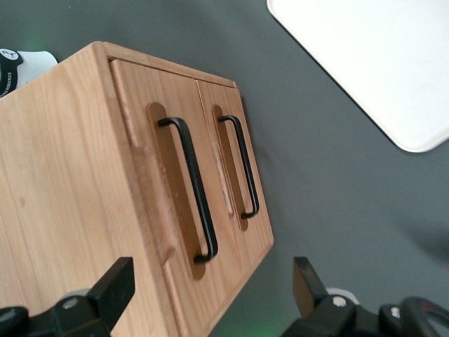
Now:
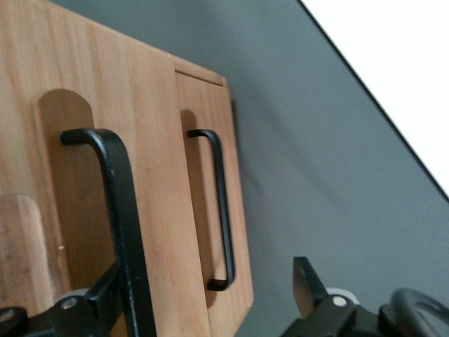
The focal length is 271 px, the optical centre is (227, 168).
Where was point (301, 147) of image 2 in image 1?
[294, 123]
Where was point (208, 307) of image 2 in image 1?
[244, 231]
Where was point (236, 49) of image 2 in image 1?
[241, 60]
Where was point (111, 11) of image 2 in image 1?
[144, 44]
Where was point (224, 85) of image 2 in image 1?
[235, 87]
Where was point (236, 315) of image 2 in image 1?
[262, 244]
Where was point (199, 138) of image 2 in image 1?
[225, 122]
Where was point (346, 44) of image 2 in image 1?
[315, 49]
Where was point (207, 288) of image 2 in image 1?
[241, 218]
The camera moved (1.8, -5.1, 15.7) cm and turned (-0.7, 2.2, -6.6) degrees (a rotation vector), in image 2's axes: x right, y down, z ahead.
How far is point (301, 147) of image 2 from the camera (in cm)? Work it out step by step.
Match in image 1: (294, 123)
Lens distortion: small
Without the rotation = (294, 123) rotated by (0.7, -2.2, 6.6) degrees = (288, 127)
Shift in y = 127 - 147 = -20 px
Pixels from centre = 127 - 168 = -41 px
Depth = (focal length × move down - pixels from centre × move ahead) / shift = (271 × (-5.1) - (-41) × 15.7) / (-20) = (-1382.1 - (-643.7)) / (-20) = -738.4 / (-20) = 36.9 cm
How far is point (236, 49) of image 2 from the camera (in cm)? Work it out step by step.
Match in image 1: (241, 60)
Lens distortion: small
Without the rotation = (241, 60) rotated by (0.7, -2.2, 6.6) degrees = (243, 58)
Shift in y = 58 - 49 = 9 px, too small to triangulate
Estimated depth ≈ 38.1 cm
